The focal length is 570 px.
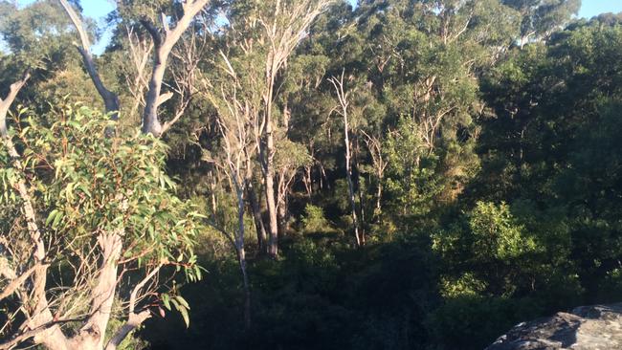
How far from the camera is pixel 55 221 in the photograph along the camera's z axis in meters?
4.06

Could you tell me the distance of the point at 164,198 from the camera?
4648mm

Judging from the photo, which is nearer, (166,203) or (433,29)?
(166,203)

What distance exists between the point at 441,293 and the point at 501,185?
16.2ft

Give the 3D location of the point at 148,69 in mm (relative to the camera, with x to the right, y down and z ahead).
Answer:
(-7398, -4823, 25828)

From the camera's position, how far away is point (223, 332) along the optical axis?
17.7 meters

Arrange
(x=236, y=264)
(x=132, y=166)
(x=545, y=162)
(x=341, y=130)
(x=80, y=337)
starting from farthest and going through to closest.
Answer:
1. (x=341, y=130)
2. (x=236, y=264)
3. (x=545, y=162)
4. (x=80, y=337)
5. (x=132, y=166)

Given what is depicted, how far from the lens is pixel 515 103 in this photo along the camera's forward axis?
16.2 meters

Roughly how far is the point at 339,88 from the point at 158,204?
20.3 m

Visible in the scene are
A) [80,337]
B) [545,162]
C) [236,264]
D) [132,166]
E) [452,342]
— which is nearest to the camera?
[132,166]

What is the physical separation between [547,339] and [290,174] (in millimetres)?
18864

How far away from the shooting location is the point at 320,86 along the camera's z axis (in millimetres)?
25281

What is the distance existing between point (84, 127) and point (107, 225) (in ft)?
2.56

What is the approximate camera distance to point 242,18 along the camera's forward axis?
61.2 ft

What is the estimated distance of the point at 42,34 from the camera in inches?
1046

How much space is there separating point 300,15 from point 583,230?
42.1 feet

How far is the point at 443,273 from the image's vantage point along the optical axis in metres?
12.2

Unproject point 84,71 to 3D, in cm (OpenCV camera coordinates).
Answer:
(-1190, -546, 2978)

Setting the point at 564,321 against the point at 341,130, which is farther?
the point at 341,130

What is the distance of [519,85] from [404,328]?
753 centimetres

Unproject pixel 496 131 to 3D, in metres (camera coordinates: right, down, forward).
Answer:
(5.41, -1.27, 16.53)

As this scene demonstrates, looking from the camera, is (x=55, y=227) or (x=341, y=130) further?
(x=341, y=130)

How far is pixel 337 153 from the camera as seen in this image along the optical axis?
27000mm
